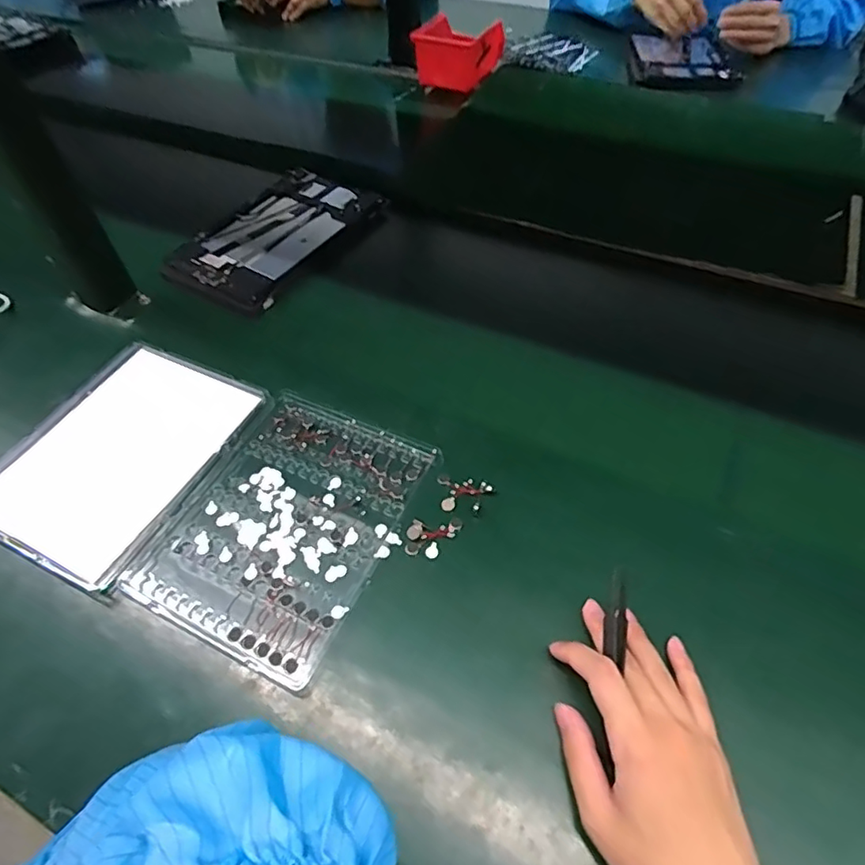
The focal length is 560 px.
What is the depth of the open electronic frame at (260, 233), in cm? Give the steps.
Opposite edges: (163, 273), (384, 201)
True span ≈ 28.3 cm
Span in pixels = √((384 − 163)² + (273 − 201)²) = 232 px
Depth = focal length × true span ÷ span in pixels = 560 × 28.3 ÷ 232 = 68.3 cm
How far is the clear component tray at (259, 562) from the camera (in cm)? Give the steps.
Opposite edges: (350, 417), (207, 642)
True span ≈ 21.2 cm
Span in pixels = √((350 − 207)² + (642 − 417)²) = 267 px
Depth = focal length × true span ÷ span in pixels = 560 × 21.2 ÷ 267 = 44.5 cm
